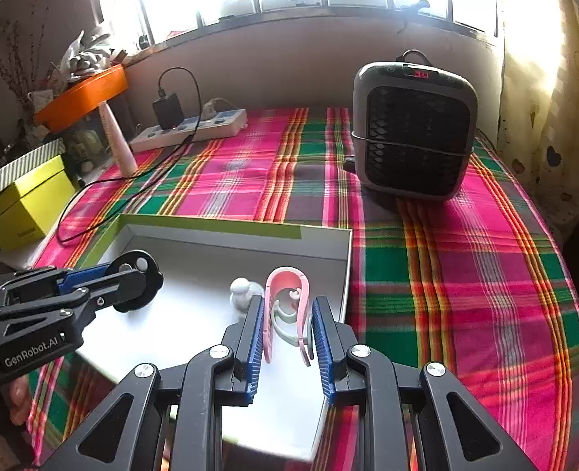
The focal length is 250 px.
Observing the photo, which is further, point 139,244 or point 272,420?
point 139,244

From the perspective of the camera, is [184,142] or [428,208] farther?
[184,142]

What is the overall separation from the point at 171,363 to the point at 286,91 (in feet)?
1.727

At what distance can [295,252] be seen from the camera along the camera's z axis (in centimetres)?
19.9

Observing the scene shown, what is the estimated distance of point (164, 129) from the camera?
1.398 feet

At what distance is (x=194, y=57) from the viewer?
435 mm

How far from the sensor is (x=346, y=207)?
0.784 ft

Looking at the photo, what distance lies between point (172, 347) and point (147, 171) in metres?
0.314

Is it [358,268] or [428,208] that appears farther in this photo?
[428,208]

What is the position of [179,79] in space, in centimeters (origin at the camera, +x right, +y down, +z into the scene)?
(-26.3, -37.7, 47.2)

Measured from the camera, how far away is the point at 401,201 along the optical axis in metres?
0.235

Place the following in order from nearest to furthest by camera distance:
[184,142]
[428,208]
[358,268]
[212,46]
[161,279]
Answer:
[161,279]
[358,268]
[428,208]
[184,142]
[212,46]

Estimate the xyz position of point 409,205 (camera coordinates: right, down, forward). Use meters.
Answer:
(0.121, -0.031, 0.230)

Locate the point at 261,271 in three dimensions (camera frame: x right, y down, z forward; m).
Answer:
(-0.022, 0.029, 0.197)

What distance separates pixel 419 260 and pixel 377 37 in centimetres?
46.0

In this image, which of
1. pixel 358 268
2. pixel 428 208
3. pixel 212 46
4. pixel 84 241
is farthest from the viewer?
pixel 212 46

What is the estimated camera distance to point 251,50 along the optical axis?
420 millimetres

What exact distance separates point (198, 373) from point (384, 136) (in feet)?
0.709

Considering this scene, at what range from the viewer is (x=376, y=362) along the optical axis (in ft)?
0.224

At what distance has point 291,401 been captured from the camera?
0.421 ft

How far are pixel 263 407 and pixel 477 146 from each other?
467 mm

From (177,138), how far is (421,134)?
1.332 feet

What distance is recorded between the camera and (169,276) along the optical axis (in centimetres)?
20.4
